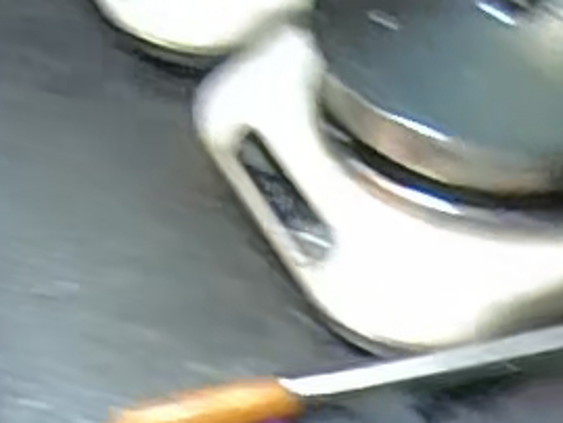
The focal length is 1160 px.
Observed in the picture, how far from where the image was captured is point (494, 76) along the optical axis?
2.351ft

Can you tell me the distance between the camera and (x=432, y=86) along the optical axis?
2.387ft

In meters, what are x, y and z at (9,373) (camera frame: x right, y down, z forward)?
(-0.159, 0.098, 0.730)

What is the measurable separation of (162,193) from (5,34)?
0.719 ft

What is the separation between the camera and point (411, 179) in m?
0.727

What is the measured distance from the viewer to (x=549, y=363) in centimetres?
67.4

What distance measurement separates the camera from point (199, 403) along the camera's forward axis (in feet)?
2.221

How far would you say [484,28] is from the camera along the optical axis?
734 millimetres

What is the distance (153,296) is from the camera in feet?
2.578

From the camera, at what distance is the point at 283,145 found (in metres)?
0.776

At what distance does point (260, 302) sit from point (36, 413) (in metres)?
0.156

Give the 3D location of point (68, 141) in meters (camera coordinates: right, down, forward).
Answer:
(-0.152, -0.049, 0.904)

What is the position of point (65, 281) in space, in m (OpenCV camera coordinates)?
(-0.136, 0.047, 0.794)

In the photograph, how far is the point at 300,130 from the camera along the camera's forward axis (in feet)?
2.530
